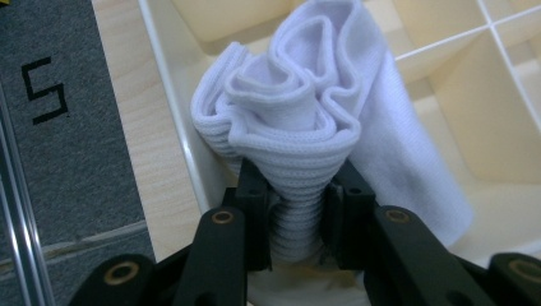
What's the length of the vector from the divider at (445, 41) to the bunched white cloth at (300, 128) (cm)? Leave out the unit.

7.3

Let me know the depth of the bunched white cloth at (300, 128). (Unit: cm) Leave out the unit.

7.9

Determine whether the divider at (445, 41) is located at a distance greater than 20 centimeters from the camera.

no

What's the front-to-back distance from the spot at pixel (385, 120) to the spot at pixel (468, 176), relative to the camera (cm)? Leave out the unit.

5.4

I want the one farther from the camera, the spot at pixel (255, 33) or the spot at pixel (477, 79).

spot at pixel (255, 33)

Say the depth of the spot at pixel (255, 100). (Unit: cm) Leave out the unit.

8.0

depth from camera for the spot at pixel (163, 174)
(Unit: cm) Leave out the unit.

16.2

